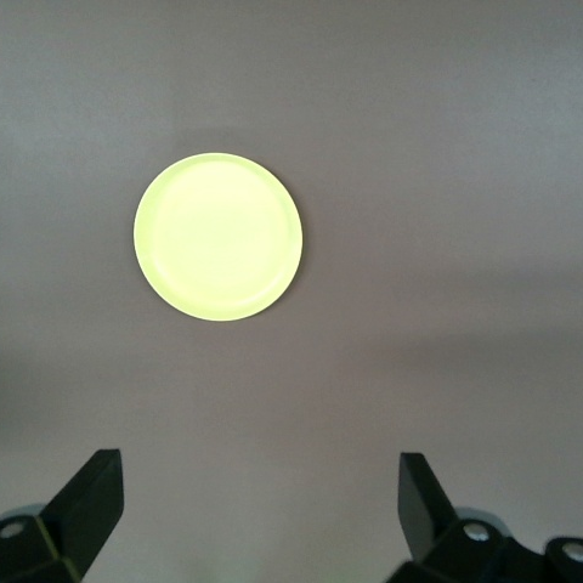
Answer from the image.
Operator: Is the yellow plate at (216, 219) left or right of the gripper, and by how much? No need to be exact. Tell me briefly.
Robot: 7 centimetres left.
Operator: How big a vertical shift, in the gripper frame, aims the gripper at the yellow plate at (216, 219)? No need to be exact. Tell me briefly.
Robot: 10 centimetres up relative to the gripper axis.
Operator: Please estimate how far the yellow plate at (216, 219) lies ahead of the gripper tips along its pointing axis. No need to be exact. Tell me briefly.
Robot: About 37 centimetres, forward only.
